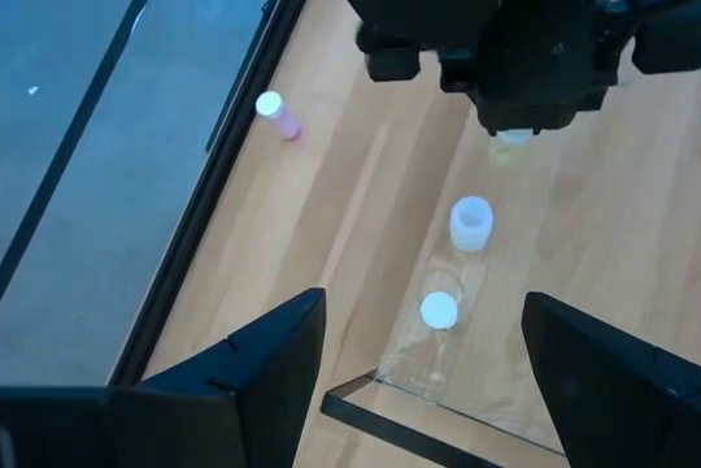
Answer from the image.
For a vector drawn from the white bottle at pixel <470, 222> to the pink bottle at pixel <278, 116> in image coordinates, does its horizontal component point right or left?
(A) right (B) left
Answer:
B
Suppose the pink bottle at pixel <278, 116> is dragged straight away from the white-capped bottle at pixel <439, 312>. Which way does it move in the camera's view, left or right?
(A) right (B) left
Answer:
B
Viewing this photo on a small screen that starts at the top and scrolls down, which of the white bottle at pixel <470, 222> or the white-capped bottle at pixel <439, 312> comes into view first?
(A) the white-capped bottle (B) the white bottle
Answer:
B
